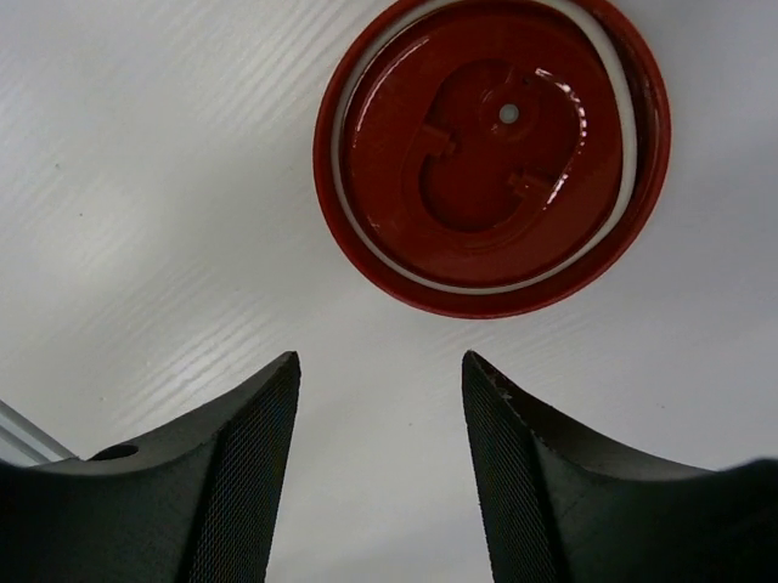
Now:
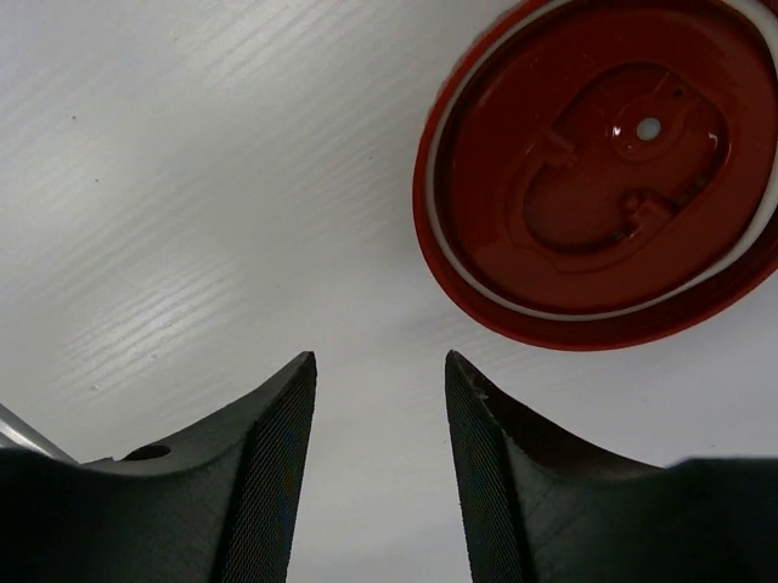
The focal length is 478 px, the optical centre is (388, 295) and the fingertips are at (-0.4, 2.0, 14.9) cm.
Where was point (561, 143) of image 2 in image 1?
[437, 135]
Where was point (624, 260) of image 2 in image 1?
[519, 232]
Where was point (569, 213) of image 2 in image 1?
[462, 196]
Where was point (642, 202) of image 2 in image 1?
[521, 178]
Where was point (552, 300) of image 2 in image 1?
[469, 276]
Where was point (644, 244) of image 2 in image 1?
[535, 216]
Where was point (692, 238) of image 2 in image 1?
[573, 205]
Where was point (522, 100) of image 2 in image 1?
[393, 104]
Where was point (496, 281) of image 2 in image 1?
[418, 265]
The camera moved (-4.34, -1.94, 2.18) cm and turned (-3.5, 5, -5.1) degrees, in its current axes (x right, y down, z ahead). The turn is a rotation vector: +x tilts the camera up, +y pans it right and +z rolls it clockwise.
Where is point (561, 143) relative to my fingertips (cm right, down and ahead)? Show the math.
In image 1: (437, 135)
Lens distortion: small
Corrected for the turn = (437, 135) rotated by (3.5, -5, 5.1) degrees = (411, 106)
Shift in x = 411 - 561 = -150 px
Pixels from centre = 411 - 388 = 23 px
Depth = (focal length * move right - pixels from centre * move ahead) / shift = (478 * (-4.34) - 23 * 2.18) / (-150) = (-2074.52 - 50.14) / (-150) = -2124.66 / (-150) = 14.2 cm
Right of the camera = (x - centre x) * depth / focal length = (561 - 388) * 14.2 / 478 = 5.1 cm
Down from the camera = (y - centre y) * depth / focal length = (143 - 295) * 14.2 / 478 = -4.5 cm
Offset = (right, down, depth) - fingertips = (5.1, -4.5, 14.2) - (-0.4, 2.0, 14.9) = (5.5, -6.5, -0.7) cm
Between the fingers? no
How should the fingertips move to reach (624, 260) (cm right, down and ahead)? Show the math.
In image 1: (519, 232)
Lens distortion: small
Corrected for the turn = (519, 232) rotated by (3.5, -5, 5.1) degrees = (482, 214)
Shift in x = 482 - 624 = -142 px
Pixels from centre = 482 - 388 = 94 px
Depth = (focal length * move right - pixels from centre * move ahead) / shift = (478 * (-4.34) - 94 * 2.18) / (-142) = (-2074.52 - 204.92) / (-142) = -2279.44 / (-142) = 16.1 cm
Right of the camera = (x - centre x) * depth / focal length = (624 - 388) * 16.1 / 478 = 7.9 cm
Down from the camera = (y - centre y) * depth / focal length = (260 - 295) * 16.1 / 478 = -1.2 cm
Offset = (right, down, depth) - fingertips = (7.9, -1.2, 16.1) - (-0.4, 2.0, 14.9) = (8.3, -3.2, 1.2) cm
Between the fingers? no
